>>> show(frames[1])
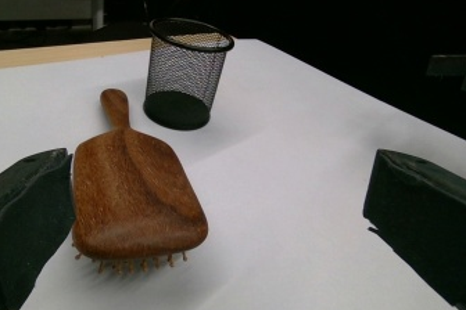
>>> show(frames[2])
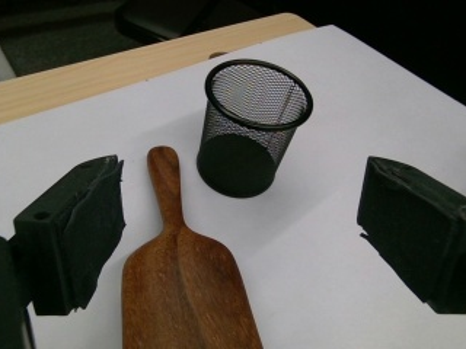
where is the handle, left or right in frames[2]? Left.
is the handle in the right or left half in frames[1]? Left.
